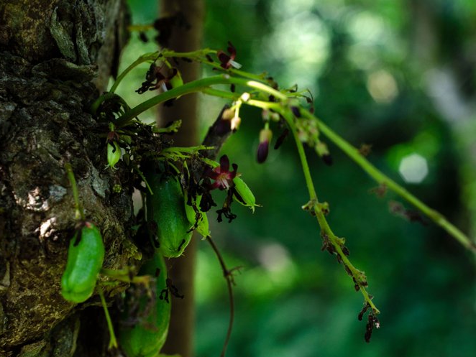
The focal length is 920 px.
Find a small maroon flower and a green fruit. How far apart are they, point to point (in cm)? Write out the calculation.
Small maroon flower: at (159, 80), depth ≈ 48.6 cm
Green fruit: at (152, 317), depth ≈ 47.4 cm
Difference in the image plane ≈ 12.4 cm
Depth difference = 48.6 - 47.4 = 1.2 cm
Distance = √(difference in the image plane² + depth difference²) = √(12.4² + 1.2²) = 12.5 cm
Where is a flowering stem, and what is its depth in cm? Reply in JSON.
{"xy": [323, 218], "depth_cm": 43.6}
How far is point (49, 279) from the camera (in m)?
0.426
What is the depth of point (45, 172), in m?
0.428
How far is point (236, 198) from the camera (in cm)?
45.7
